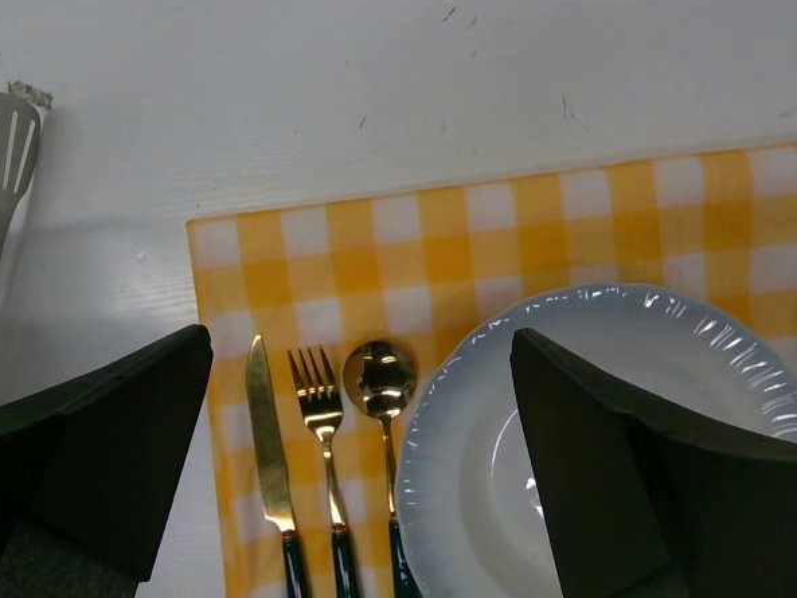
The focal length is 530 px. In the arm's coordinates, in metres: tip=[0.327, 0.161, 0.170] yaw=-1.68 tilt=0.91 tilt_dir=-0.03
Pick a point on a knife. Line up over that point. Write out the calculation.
Knife: pixel (261, 395)
Going straight down, the gripper lands at: (395, 316)
Offset right in the picture ≈ -0.076 m
Offset up in the picture ≈ -0.047 m
Picture right, in the arm's axes = (cos(yaw), sin(yaw)) = (cos(-1.68), sin(-1.68)) = (-0.109, -0.994)
Picture up, in the arm's axes = (-sin(yaw), cos(yaw)) = (0.994, -0.109)
Move = offset right * picture right + offset up * picture up = -0.076 * (-0.109, -0.994) + (-0.047) * (0.994, -0.109) = (-0.038, 0.081) m
New position = tip + move = (0.327, 0.161) + (-0.038, 0.081) = (0.289, 0.242) m
Distance to move = sqrt((-0.038)^2 + 0.081^2) = 0.089 m
Lined up before the move (within 0.02 m)? 0.089 >= 0.02, so no
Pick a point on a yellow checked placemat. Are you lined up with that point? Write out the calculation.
Yellow checked placemat: pixel (415, 268)
Going straight down, the gripper lands at: (395, 316)
Offset right in the picture ≈ 0.011 m
Offset up in the picture ≈ 0.026 m
Picture right, in the arm's axes = (cos(yaw), sin(yaw)) = (cos(-1.68), sin(-1.68)) = (-0.109, -0.994)
Picture up, in the arm's axes = (-sin(yaw), cos(yaw)) = (0.994, -0.109)
Move = offset right * picture right + offset up * picture up = 0.011 * (-0.109, -0.994) + 0.026 * (0.994, -0.109) = (0.025, -0.014) m
New position = tip + move = (0.327, 0.161) + (0.025, -0.014) = (0.352, 0.147) m
Distance to move = sqrt(0.025^2 + (-0.014)^2) = 0.029 m
Lined up (within 0.02 m)? 0.029 >= 0.02, so no
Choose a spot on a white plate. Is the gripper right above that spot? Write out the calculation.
White plate: pixel (476, 540)
Going straight down, the gripper lands at: (395, 316)
Offset right in the picture ≈ 0.043 m
Offset up in the picture ≈ -0.114 m
Picture right, in the arm's axes = (cos(yaw), sin(yaw)) = (cos(-1.68), sin(-1.68)) = (-0.109, -0.994)
Picture up, in the arm's axes = (-sin(yaw), cos(yaw)) = (0.994, -0.109)
Move = offset right * picture right + offset up * picture up = 0.043 * (-0.109, -0.994) + (-0.114) * (0.994, -0.109) = (-0.118, -0.030) m
New position = tip + move = (0.327, 0.161) + (-0.118, -0.030) = (0.209, 0.131) m
Distance to move = sqrt((-0.118)^2 + (-0.030)^2) = 0.122 m
Lined up (within 0.02 m)? 0.122 >= 0.02, so no
